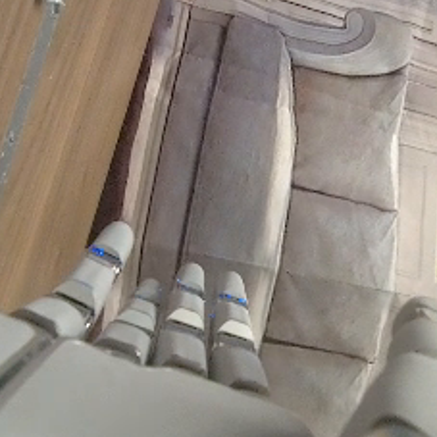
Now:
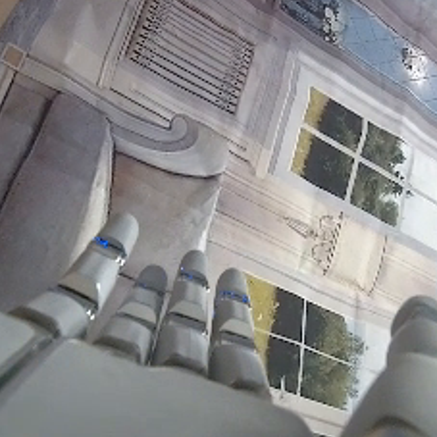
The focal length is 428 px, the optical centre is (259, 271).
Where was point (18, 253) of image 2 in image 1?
[224, 185]
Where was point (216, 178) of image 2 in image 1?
[401, 71]
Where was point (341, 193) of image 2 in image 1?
out of view
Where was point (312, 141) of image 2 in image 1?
out of view
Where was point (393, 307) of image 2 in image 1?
out of view
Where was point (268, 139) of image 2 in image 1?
out of view
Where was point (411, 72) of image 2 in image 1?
out of view
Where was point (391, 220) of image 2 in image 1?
out of view
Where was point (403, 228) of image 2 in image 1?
out of view
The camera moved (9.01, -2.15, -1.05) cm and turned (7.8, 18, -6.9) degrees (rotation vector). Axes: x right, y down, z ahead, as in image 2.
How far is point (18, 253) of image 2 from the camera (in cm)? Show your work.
In image 1: (224, 185)
Lens distortion: small, but non-square pixels can throw off triangulation
Estimated depth ≈ 51.1 cm
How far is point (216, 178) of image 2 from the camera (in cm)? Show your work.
In image 1: (401, 71)
Lens distortion: small, but non-square pixels can throw off triangulation
Estimated depth ≈ 66.5 cm
